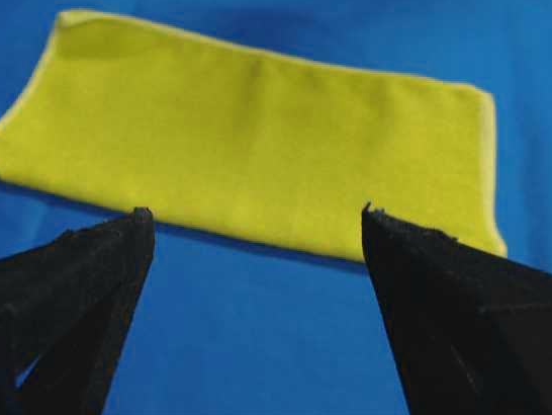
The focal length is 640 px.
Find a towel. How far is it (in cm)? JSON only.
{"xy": [245, 147], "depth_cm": 36.6}
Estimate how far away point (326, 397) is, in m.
0.307
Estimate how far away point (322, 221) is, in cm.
33.9
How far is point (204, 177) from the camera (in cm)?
35.5
